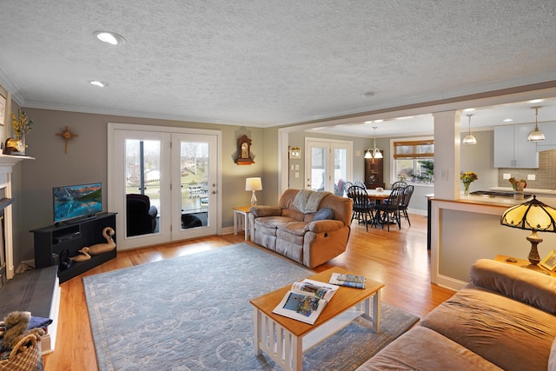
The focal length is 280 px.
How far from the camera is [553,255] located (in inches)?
92.5

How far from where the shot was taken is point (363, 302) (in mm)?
2588

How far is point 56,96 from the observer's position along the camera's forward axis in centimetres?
343

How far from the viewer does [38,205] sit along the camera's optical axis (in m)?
3.83

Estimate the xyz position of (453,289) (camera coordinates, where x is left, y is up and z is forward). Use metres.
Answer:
(-1.97, -1.17, 3.16)

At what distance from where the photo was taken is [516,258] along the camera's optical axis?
2596 mm

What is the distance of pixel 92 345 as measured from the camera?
7.20ft

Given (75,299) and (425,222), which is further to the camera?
(425,222)

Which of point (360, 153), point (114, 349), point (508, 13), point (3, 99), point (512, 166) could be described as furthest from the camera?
point (360, 153)

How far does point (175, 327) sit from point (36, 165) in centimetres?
314

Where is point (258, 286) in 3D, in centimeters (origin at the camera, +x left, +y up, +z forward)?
(22, -114, 320)

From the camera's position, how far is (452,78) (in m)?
2.70

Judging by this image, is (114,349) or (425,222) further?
(425,222)

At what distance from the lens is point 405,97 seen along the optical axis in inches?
136

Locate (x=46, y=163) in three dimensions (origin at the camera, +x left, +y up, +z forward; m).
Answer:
(3.19, 0.30, 3.88)

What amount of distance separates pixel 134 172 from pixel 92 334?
2.78m

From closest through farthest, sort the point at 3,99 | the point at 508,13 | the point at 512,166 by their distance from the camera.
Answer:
the point at 508,13
the point at 3,99
the point at 512,166

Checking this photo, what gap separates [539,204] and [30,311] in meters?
4.07

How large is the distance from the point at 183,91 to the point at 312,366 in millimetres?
2985

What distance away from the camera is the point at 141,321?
8.21 feet

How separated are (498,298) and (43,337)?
324cm

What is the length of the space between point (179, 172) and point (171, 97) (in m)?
1.72

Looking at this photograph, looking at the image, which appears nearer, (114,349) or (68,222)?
(114,349)
